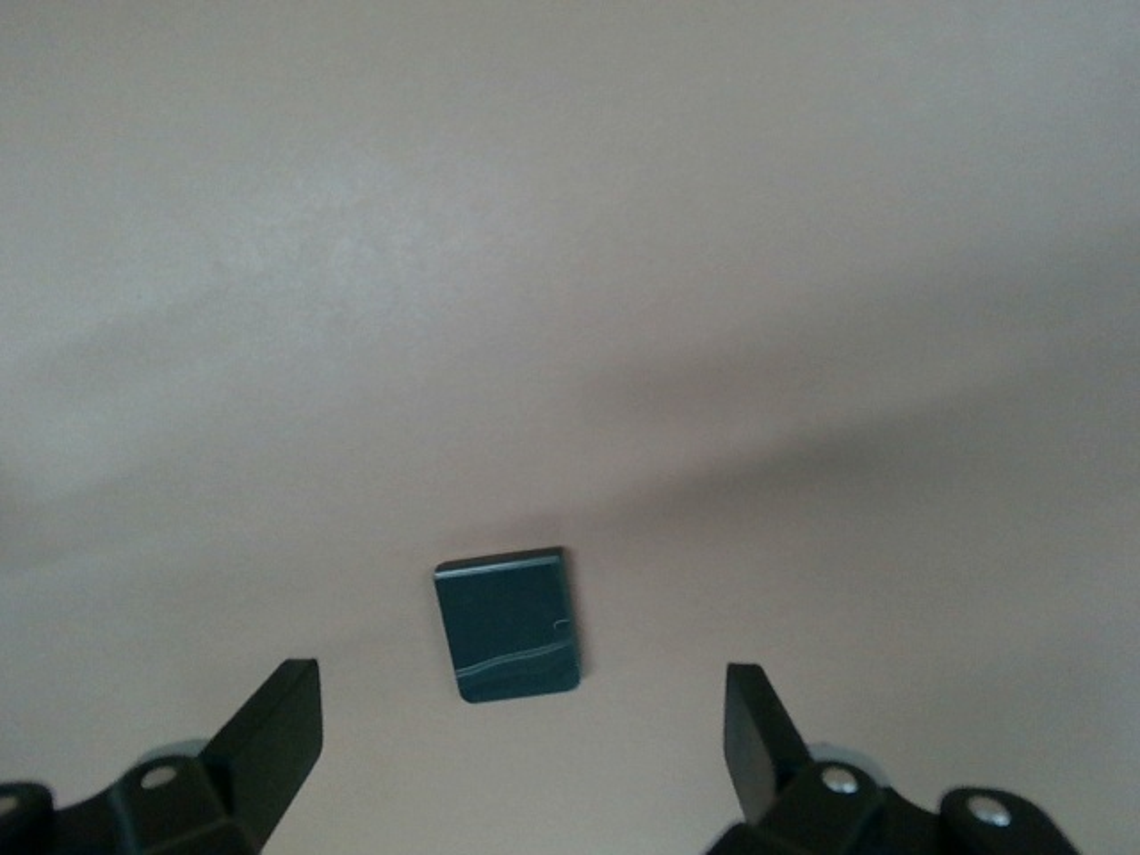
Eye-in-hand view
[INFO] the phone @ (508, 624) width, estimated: 7.4 cm.
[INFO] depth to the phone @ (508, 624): 38.9 cm.
